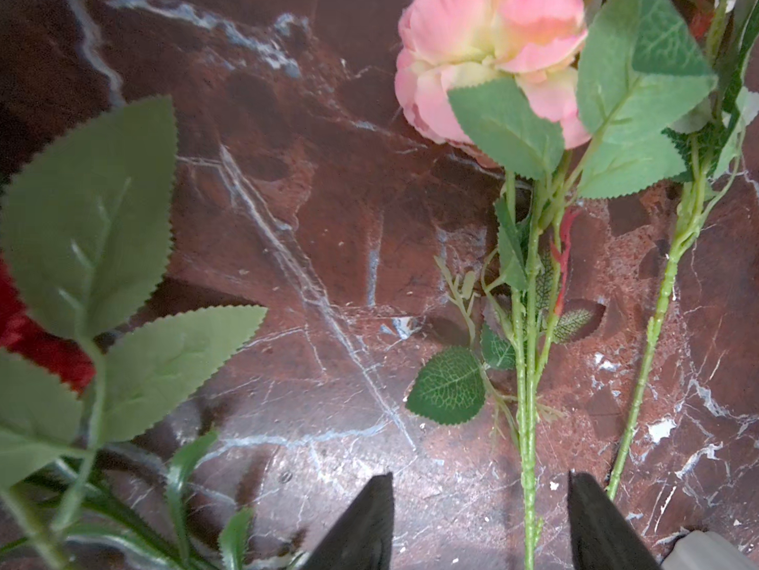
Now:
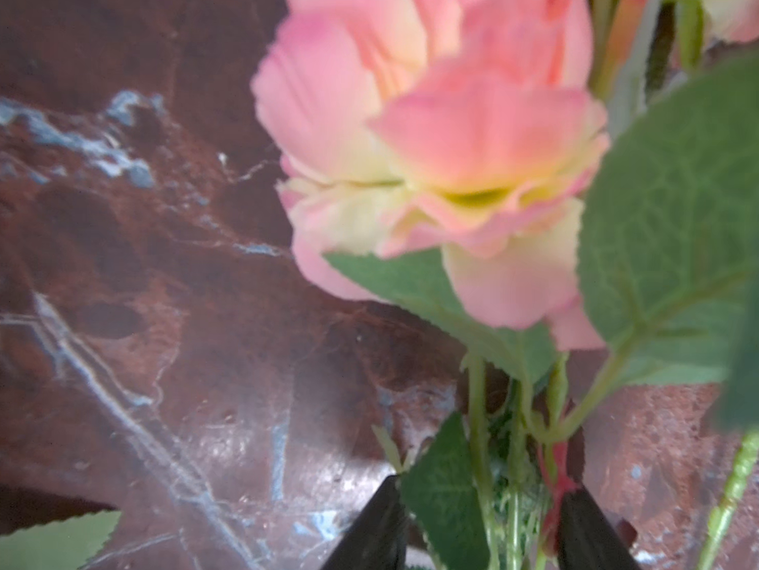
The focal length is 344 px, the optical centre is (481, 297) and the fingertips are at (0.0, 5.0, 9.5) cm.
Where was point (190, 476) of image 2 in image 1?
[314, 285]
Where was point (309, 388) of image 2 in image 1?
[393, 225]
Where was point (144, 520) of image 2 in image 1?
[282, 316]
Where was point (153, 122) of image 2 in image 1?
[302, 35]
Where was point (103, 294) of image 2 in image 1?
[264, 148]
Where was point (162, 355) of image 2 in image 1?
[299, 195]
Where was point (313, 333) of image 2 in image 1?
[397, 186]
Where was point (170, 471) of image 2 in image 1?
[301, 280]
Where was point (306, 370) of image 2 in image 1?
[391, 212]
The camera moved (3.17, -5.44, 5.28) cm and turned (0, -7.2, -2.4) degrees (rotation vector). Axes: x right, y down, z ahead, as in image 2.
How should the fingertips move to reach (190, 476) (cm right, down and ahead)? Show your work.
Same point in image 1: (314, 285)
Lens distortion: small
Without the rotation = (314, 285) rotated by (0, 7.2, 2.4) degrees = (365, 280)
Shift in y = 280 - 476 = -196 px
Pixels from centre = 280 - 297 = -17 px
Depth = (focal length * move down - pixels from centre * move ahead) / shift = (344 * (-5.44) - (-17) * 5.28) / (-196) = (-1871.36 - (-89.76)) / (-196) = -1781.6 / (-196) = 9.1 cm
Right of the camera ~ -7.7 cm
Down from the camera ~ 4.4 cm
From the fingertips = (right, down, depth) - fingertips = (-7.7, 4.4, 9.1) - (0.0, 5.0, 9.5) = (-7.7, -0.6, -0.4) cm
Is that point where the fingertips would close? no
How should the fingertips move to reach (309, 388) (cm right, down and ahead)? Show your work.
Same point in image 1: (393, 225)
Lens distortion: small, but non-square pixels can throw off triangulation
Estimated depth ~ 9.8 cm
Right of the camera ~ -4.9 cm
Down from the camera ~ 2.4 cm
From the fingertips = (right, down, depth) - fingertips = (-4.9, 2.4, 9.8) - (0.0, 5.0, 9.5) = (-4.9, -2.6, 0.3) cm
Is that point where the fingertips would close? no
